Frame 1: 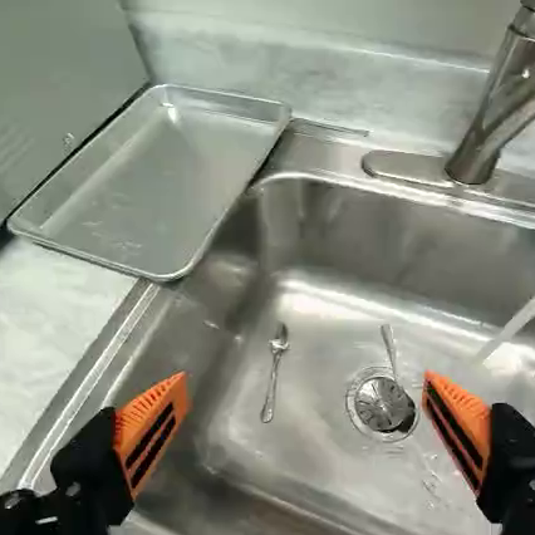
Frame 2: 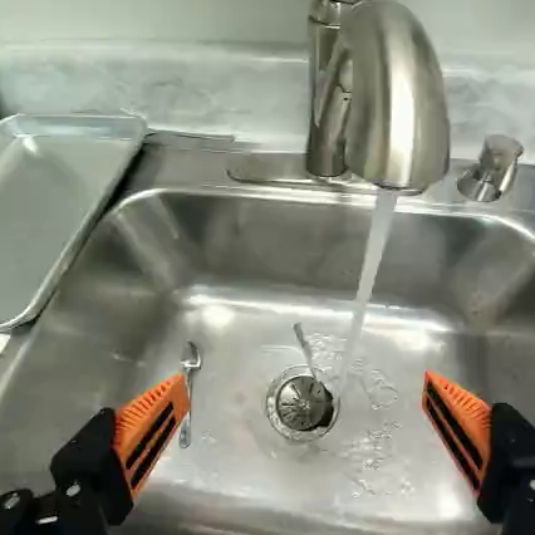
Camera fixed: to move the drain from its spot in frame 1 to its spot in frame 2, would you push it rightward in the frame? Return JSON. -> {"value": "no"}
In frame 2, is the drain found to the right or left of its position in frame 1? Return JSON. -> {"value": "left"}
